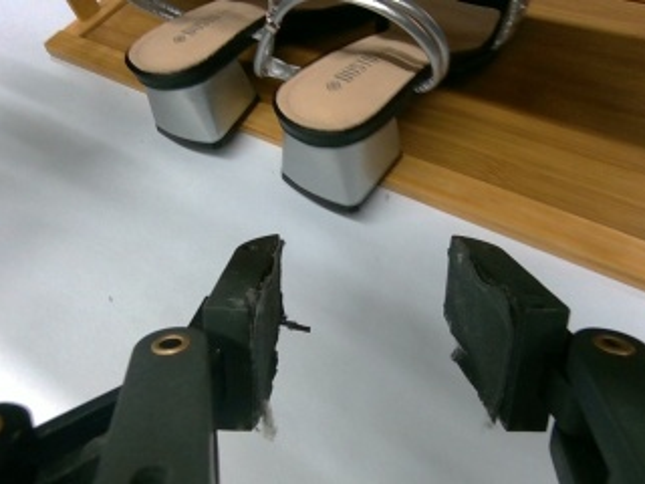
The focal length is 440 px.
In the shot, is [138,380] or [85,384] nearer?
[138,380]

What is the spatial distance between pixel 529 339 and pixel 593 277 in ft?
0.524

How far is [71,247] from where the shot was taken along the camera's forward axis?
25.4 centimetres

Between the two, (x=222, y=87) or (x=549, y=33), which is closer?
(x=222, y=87)

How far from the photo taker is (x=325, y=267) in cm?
22.5

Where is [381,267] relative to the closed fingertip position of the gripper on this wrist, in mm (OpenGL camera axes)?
(20, -6, -108)

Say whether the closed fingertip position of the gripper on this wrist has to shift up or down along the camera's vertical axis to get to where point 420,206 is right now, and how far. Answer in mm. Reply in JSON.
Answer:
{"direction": "up", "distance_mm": 25}

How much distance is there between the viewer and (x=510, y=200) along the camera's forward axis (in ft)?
0.713

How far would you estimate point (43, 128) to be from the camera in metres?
0.312

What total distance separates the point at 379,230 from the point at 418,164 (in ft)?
0.141

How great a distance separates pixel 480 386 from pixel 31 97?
1.238ft

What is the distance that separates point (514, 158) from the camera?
9.28 inches

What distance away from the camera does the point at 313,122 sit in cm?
19.1

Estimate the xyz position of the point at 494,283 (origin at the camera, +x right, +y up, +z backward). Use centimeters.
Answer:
(3.1, -0.7, -7.9)

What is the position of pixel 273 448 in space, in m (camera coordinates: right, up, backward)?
(-0.021, -0.087, -0.185)

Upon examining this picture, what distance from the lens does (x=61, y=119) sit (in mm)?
313

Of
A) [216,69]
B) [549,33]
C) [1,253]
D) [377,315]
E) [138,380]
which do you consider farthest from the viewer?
[549,33]

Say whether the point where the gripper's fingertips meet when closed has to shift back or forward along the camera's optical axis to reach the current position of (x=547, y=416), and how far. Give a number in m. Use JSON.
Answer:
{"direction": "back", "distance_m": 0.037}

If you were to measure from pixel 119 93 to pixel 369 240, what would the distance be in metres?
0.222

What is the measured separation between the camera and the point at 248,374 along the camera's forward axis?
74 mm

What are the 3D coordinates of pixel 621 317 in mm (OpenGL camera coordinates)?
(133, -33, -191)

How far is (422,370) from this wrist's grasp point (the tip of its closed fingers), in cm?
10.0

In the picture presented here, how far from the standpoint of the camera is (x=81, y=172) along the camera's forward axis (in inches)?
11.19

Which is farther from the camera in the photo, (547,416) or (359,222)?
(359,222)

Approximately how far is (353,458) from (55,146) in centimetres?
27.7

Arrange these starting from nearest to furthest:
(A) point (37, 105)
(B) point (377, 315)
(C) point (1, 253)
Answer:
(B) point (377, 315) < (C) point (1, 253) < (A) point (37, 105)
